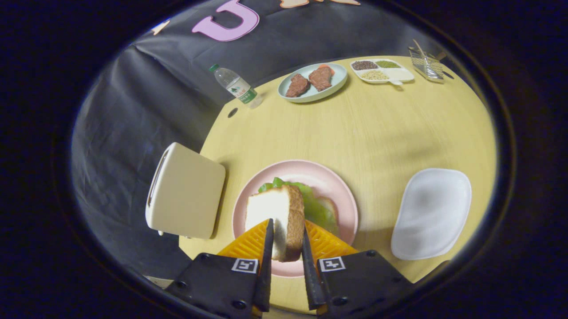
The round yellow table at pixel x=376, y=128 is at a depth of 0.213 metres.
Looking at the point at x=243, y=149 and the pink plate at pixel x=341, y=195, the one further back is the point at x=243, y=149.
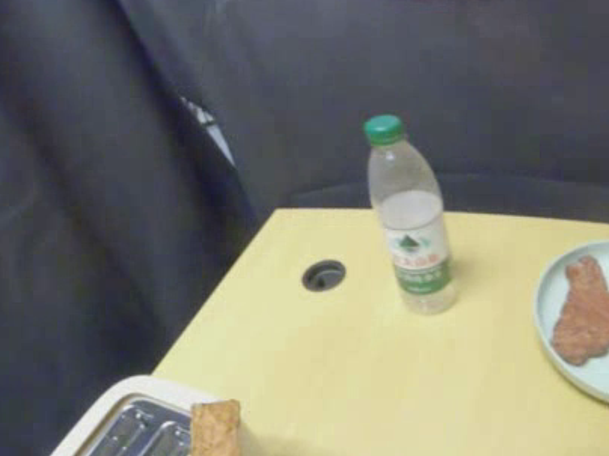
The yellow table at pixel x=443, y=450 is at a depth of 0.352 metres.
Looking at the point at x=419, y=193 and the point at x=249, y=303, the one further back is the point at x=249, y=303.
